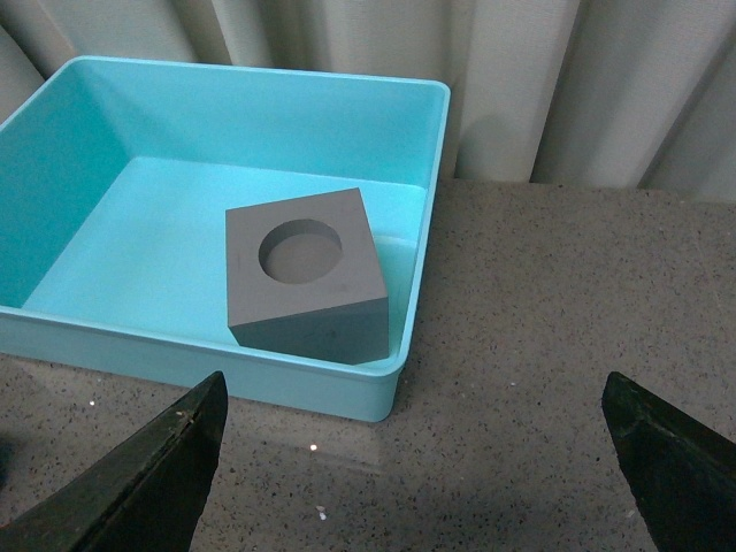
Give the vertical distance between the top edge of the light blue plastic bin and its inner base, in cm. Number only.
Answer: 10
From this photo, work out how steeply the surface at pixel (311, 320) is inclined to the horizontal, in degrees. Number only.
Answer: 88
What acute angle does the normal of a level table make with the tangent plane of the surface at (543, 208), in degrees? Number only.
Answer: 90
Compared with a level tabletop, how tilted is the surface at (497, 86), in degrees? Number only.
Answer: 87
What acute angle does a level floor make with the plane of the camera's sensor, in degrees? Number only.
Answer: 36
